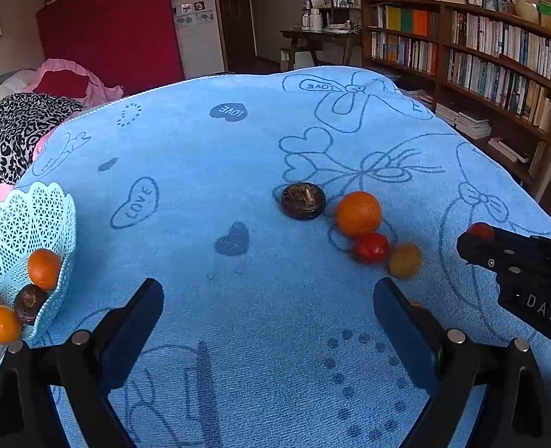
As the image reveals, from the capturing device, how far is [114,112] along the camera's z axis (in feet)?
1.426

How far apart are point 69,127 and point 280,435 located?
61.9 cm

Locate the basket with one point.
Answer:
(5, 236)

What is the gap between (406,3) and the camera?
3.830ft

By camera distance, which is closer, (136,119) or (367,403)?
(367,403)

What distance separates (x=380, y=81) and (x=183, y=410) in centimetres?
61.6

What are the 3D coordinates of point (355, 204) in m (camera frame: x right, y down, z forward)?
(0.063, -0.015, 0.205)

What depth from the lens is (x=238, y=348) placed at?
0.526 ft

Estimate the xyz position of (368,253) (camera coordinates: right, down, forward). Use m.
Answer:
(0.070, 0.023, 0.191)

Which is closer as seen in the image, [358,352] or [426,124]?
[358,352]

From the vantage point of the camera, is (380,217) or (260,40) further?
(260,40)

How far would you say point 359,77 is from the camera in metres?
0.489

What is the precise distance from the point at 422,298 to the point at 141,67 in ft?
11.639

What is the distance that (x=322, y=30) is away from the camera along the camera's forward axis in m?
2.052

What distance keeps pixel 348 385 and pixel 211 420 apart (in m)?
0.085

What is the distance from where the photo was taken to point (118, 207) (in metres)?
0.263

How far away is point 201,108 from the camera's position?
1.407 feet

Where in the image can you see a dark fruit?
[29, 303]

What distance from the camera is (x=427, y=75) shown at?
1.312m
